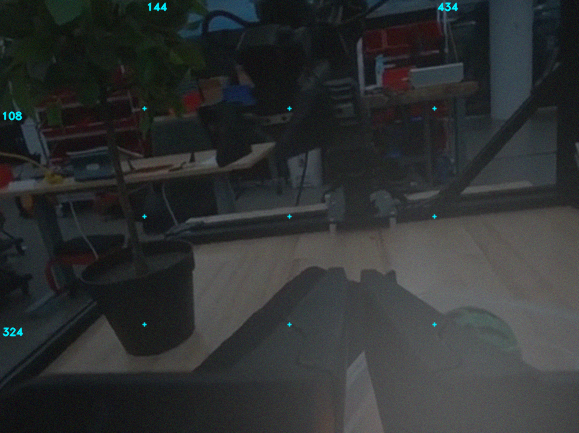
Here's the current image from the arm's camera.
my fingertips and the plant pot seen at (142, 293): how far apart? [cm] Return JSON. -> {"answer_cm": 38.8}
